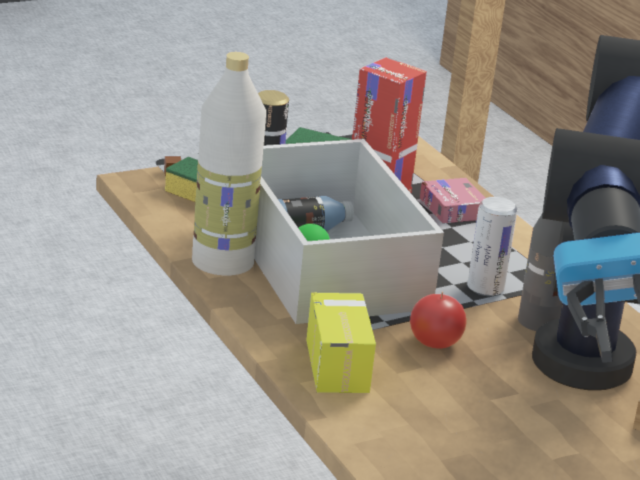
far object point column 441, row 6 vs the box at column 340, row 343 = point column 441, row 6
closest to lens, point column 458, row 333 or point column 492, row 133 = point column 458, row 333
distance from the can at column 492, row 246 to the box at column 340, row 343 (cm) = 34
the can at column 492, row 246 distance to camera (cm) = 231
